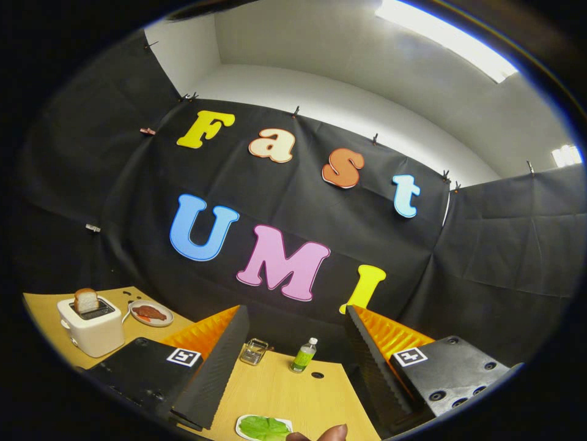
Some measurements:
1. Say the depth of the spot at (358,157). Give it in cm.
about 95.1 centimeters
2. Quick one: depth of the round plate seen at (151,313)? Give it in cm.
about 57.7 centimeters
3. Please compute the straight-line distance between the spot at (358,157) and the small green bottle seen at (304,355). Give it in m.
about 1.044 meters
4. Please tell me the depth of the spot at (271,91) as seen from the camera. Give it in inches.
about 58.1 inches
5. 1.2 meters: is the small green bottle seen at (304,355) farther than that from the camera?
no
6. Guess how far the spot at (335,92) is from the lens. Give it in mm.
about 1544 millimeters
